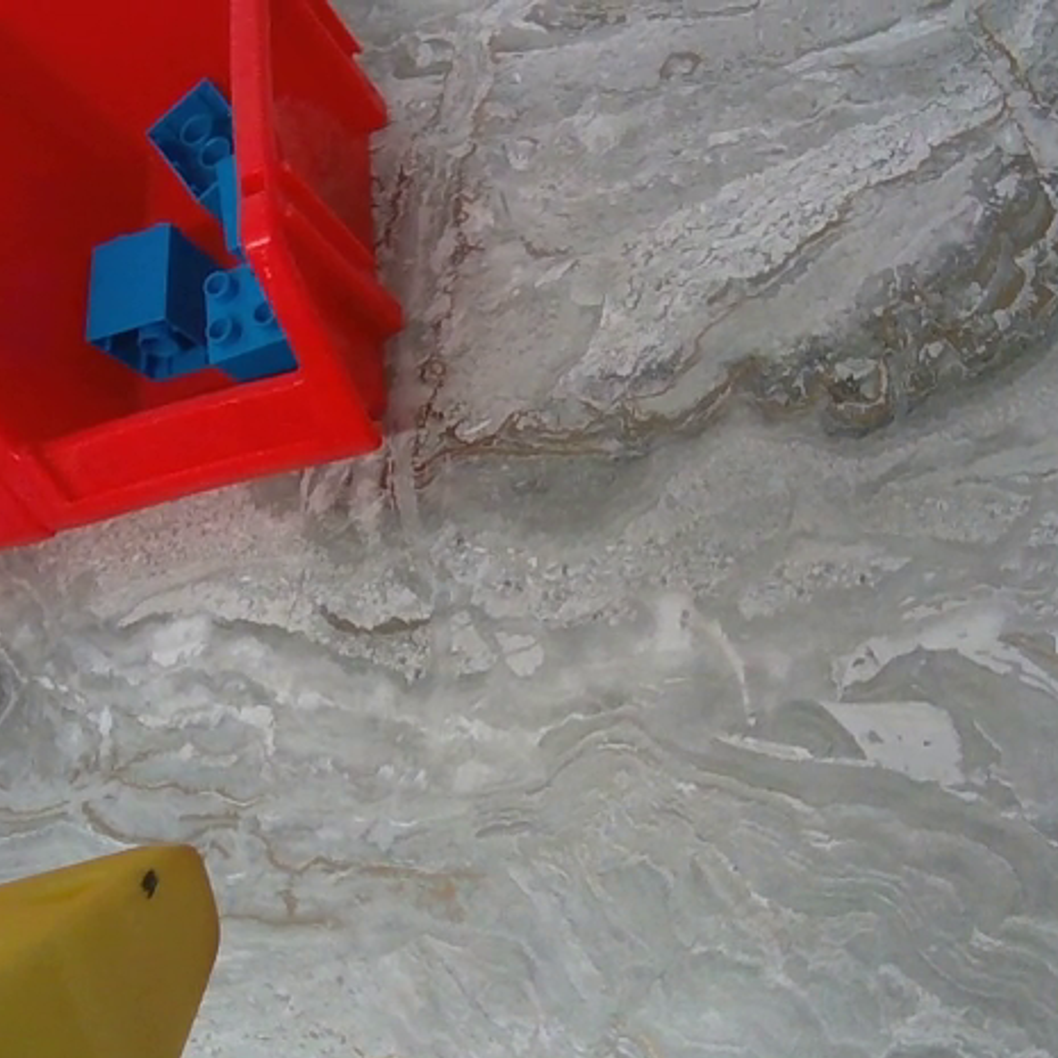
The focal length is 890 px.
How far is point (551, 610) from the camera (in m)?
0.265
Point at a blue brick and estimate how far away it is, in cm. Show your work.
Pixel: (149, 274)
Opposite edges: (142, 372), (159, 226)
Size in pixels = sqrt((159 - 142)^2 + (372 - 226)^2) = 147 px
Real size: about 5.0 cm
Depth = focal length * real size / size in pixels = 890 * 5.0 / 147 = 30.3 cm
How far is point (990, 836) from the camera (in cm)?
21.9
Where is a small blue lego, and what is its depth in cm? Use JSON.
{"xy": [251, 351], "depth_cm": 27.0}
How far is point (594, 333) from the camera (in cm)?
28.7
